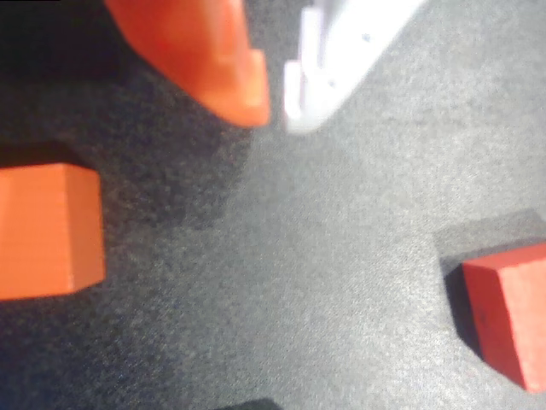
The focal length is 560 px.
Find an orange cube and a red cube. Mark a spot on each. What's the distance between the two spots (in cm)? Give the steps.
Orange cube: at (46, 231), depth ≈ 12.6 cm
Red cube: at (513, 316), depth ≈ 12.6 cm
Gap across the image ≈ 10.9 cm
Depth gap = 12.6 − 12.6 = 0.0 cm
Distance = √(gap across the image² + depth gap²) = √(10.9² + 0.0²) = 10.9 cm
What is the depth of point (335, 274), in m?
0.154
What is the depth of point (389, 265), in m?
0.155
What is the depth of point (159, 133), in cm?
15.6
